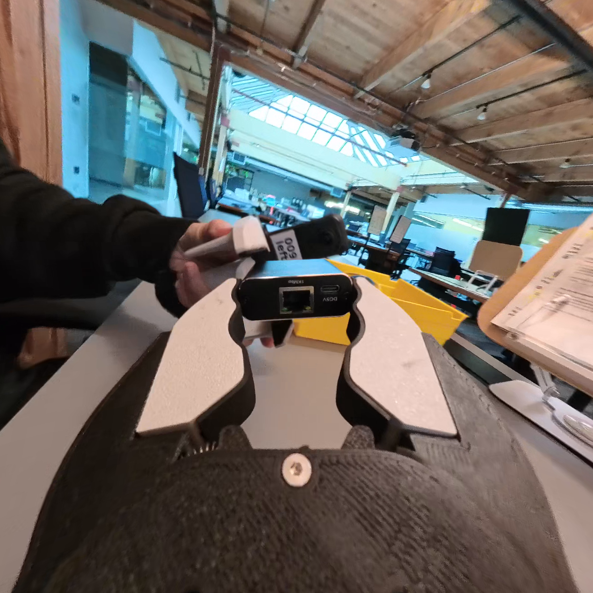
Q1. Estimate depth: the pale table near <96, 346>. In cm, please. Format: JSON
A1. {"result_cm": 25.0}

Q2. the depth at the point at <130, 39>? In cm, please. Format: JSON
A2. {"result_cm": 387.3}

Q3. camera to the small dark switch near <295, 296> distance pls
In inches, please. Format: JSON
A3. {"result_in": 4.5}

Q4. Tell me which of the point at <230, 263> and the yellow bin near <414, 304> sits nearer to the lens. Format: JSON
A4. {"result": "point at <230, 263>"}

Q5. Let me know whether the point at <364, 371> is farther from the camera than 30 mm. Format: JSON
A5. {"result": true}

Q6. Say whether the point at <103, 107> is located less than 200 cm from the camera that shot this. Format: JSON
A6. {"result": false}

